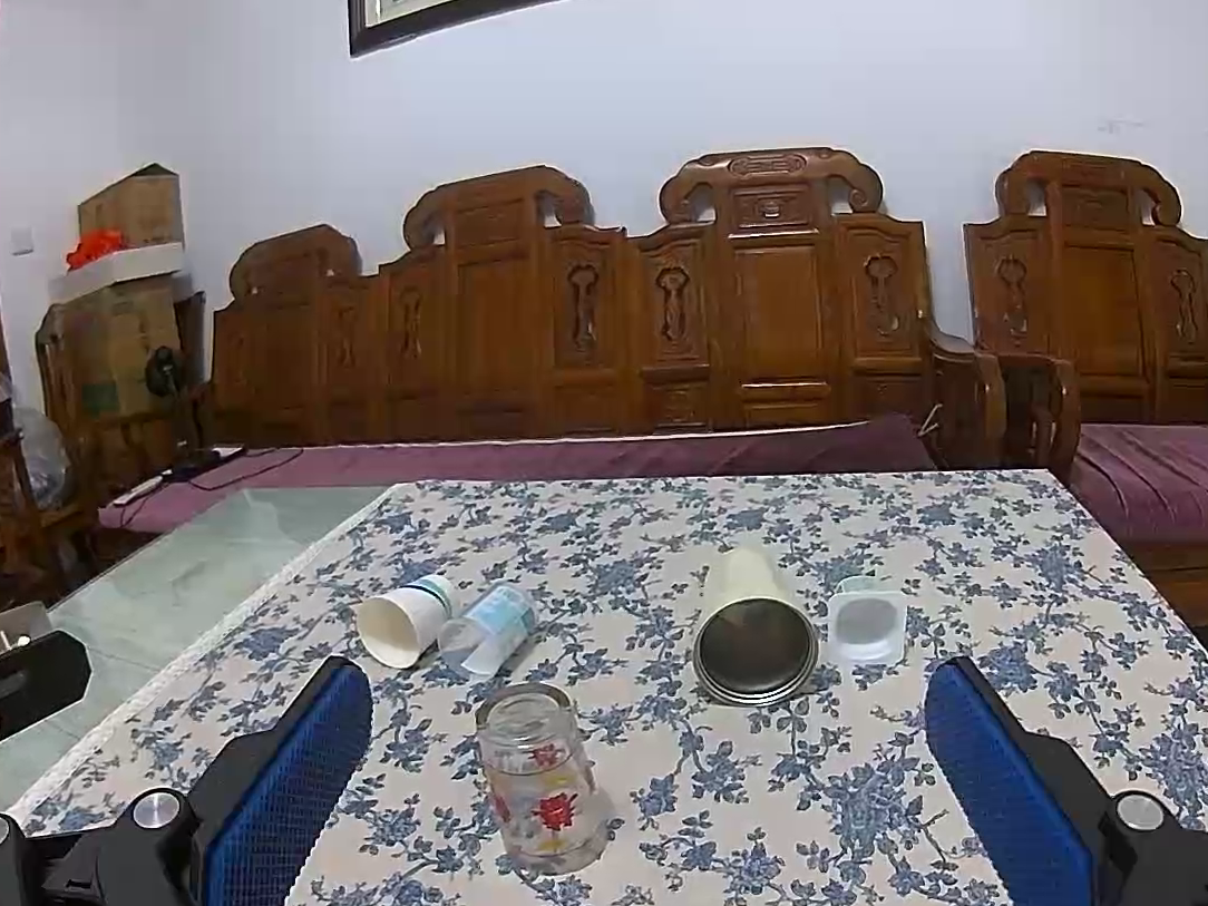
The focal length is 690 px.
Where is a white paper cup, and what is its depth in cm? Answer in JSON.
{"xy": [395, 626], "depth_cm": 56.9}
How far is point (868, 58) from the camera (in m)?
1.362
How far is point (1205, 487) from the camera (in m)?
0.905
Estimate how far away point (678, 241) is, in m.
1.566
